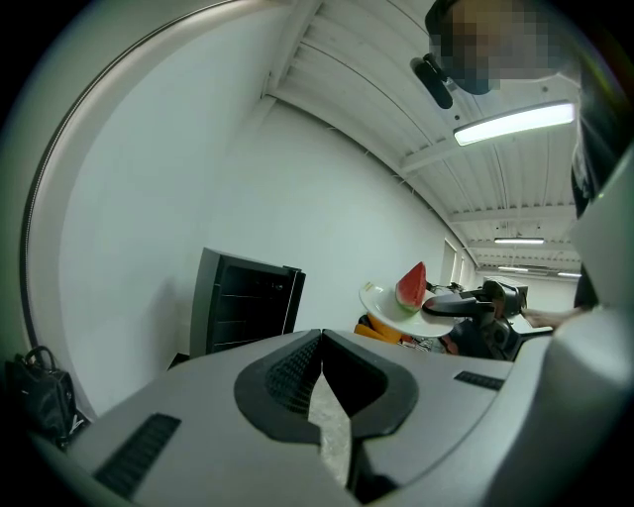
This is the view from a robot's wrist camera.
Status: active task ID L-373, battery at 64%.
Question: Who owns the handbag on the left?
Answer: I can't tell from the photo.

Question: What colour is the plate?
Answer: The plate is white.

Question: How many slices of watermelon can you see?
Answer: Just one.

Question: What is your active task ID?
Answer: My active task ID is L-373.

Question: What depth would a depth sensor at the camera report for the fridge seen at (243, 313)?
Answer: 32.8 inches

